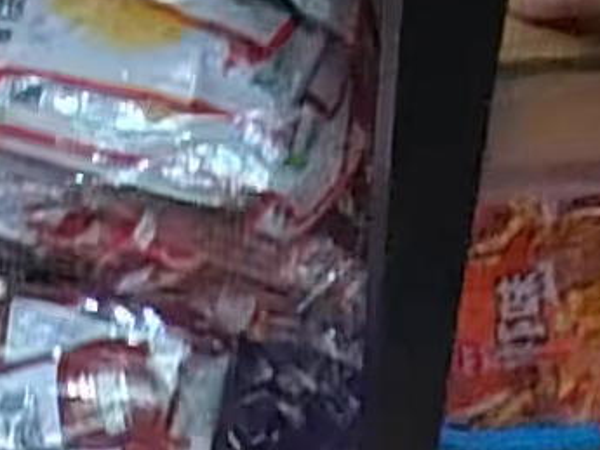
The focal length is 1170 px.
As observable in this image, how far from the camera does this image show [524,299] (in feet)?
1.952

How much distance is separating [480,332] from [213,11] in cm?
20.5

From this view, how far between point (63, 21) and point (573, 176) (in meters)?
0.238

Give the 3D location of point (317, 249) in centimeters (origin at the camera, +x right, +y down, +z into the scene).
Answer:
(0.7, 1.1, 55.5)

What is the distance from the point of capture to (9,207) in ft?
1.770

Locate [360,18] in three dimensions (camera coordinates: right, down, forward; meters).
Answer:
(0.028, -0.097, 0.552)

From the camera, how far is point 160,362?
0.519 m

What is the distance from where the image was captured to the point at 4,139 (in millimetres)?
525

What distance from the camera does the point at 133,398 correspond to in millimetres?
511

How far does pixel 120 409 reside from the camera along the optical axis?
1.672 feet

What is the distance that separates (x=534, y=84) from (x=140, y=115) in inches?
7.67

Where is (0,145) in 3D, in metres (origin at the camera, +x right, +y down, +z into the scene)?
(-0.137, -0.037, 0.526)

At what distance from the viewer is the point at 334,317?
23.14 inches

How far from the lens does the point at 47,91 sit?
20.18 inches

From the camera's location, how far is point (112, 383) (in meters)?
0.511

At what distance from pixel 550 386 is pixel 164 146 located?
0.210 m
